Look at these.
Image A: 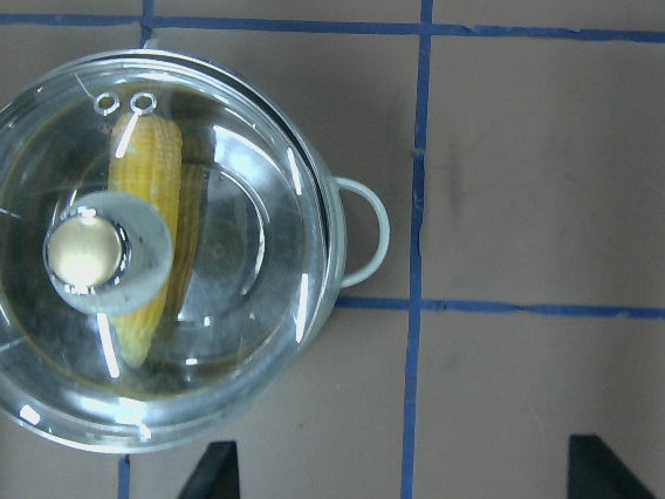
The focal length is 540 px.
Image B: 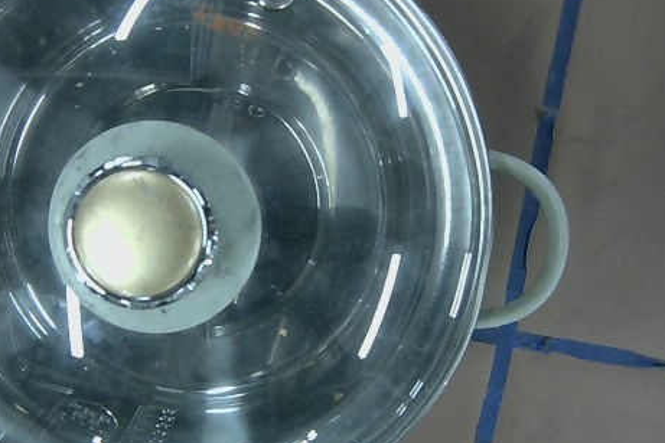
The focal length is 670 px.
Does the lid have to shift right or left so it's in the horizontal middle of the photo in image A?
Right.
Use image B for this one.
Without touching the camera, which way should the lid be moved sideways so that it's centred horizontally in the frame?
Right.
